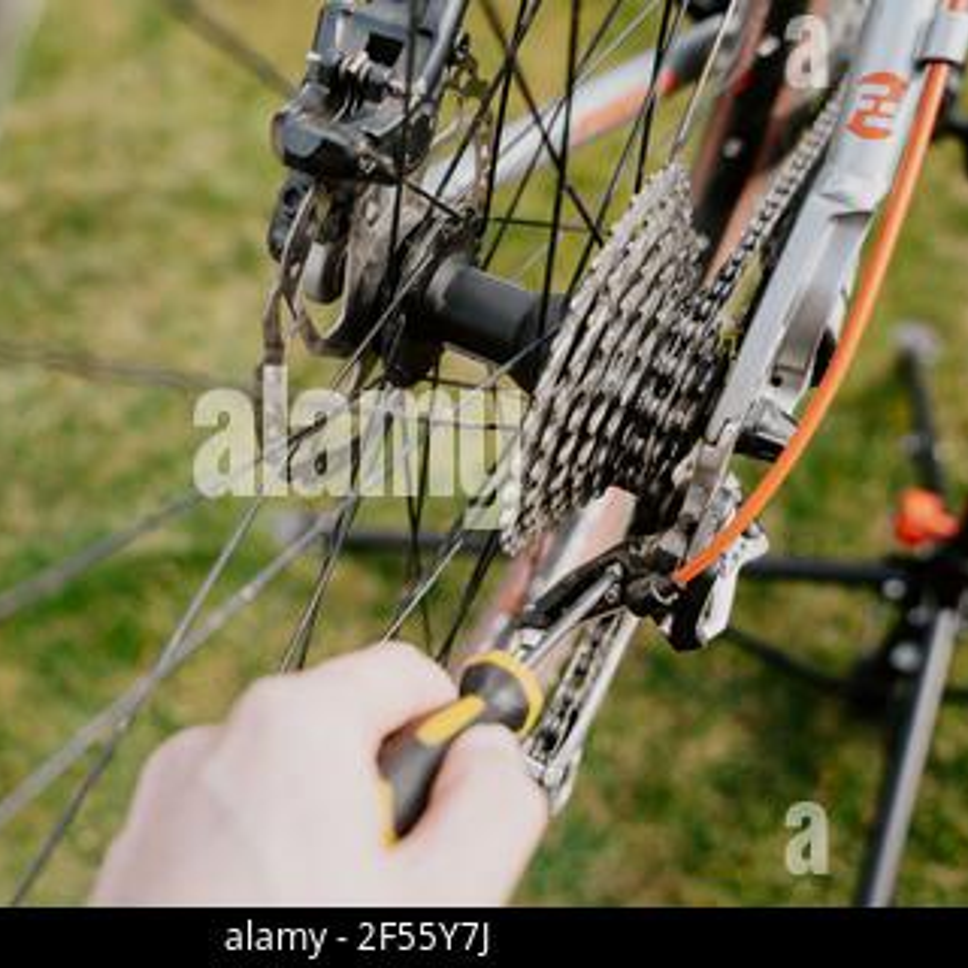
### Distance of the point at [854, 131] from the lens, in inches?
~41 inches

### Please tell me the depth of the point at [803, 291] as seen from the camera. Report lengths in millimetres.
~1022 millimetres

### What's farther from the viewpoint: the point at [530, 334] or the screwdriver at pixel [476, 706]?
The point at [530, 334]

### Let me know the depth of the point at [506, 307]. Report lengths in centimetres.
~93 centimetres

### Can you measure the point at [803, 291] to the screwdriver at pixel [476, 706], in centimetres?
~35 centimetres

